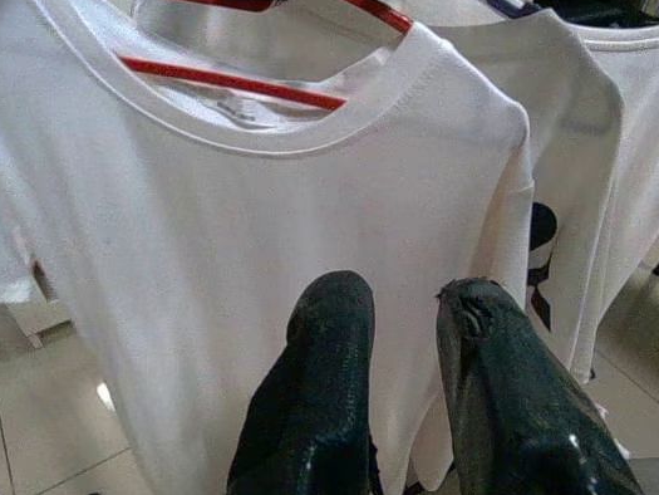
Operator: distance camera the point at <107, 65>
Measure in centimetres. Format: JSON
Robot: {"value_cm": 27.4}
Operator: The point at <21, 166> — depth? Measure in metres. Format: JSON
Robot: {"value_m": 0.311}
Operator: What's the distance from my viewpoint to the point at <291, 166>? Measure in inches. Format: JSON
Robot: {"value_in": 11.4}
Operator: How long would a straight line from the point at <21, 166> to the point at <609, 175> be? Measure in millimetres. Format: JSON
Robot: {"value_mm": 368}
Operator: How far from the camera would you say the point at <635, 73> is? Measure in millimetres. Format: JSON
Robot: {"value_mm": 440}
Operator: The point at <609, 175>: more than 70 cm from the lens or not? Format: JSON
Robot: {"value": false}
